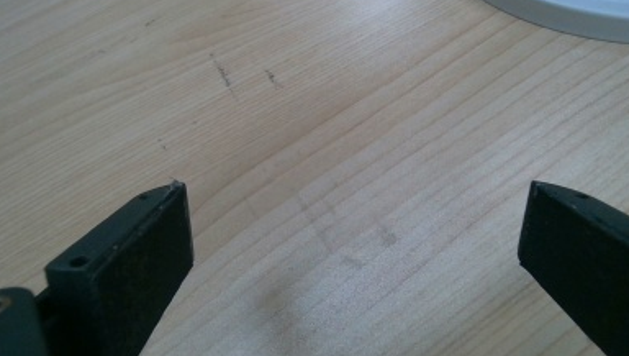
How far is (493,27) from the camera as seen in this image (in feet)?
0.574

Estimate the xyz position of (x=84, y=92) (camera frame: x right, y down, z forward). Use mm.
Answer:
(-132, -49, 202)

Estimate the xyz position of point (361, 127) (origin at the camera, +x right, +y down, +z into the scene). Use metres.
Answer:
(0.021, -0.023, 0.162)

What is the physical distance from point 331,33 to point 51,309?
0.568ft

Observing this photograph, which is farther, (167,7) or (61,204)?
(167,7)

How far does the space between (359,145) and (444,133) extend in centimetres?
3.7

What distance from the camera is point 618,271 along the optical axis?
0.201 ft

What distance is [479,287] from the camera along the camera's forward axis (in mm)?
124

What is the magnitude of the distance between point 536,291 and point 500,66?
10.1 centimetres

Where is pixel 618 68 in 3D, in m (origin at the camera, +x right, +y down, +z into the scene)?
(0.133, -0.048, 0.153)

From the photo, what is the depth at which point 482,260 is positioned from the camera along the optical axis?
0.418ft

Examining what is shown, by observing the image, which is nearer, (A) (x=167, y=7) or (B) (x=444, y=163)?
(B) (x=444, y=163)

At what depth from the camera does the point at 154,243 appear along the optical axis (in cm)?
7.9

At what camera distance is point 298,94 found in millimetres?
176

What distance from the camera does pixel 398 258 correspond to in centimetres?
13.3

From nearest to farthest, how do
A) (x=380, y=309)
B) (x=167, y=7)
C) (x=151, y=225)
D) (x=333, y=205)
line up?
(x=151, y=225), (x=380, y=309), (x=333, y=205), (x=167, y=7)

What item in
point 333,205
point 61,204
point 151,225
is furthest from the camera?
point 61,204

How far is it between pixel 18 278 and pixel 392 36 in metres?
0.208

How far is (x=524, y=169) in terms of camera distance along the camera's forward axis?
0.139m

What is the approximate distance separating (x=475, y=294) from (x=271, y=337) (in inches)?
2.90

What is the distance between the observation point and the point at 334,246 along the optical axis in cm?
13.9

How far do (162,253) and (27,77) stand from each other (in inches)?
8.27

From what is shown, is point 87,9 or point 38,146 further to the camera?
point 87,9
